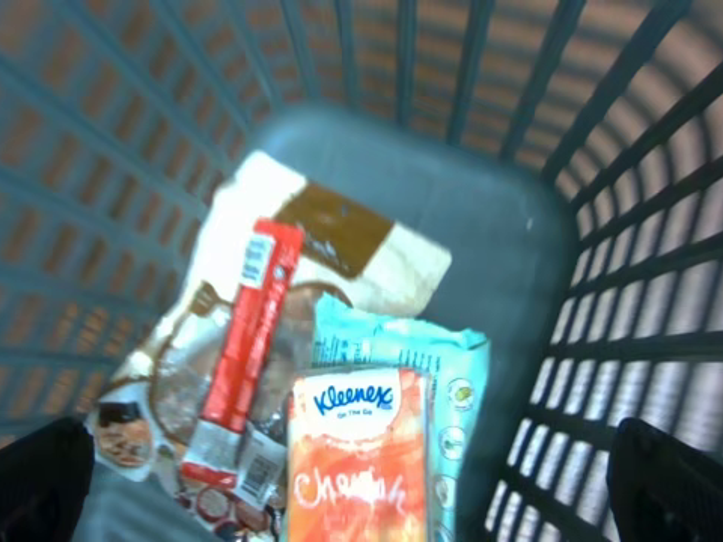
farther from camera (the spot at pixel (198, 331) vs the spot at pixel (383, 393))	The spot at pixel (198, 331)
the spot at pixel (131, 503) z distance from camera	12.0 inches
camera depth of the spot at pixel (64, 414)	10.4 inches
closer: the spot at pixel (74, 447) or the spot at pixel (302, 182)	The spot at pixel (74, 447)
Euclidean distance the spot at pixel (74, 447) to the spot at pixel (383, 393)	4.3 inches
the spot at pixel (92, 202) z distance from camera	9.2 inches
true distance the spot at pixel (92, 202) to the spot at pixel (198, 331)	4.3 inches
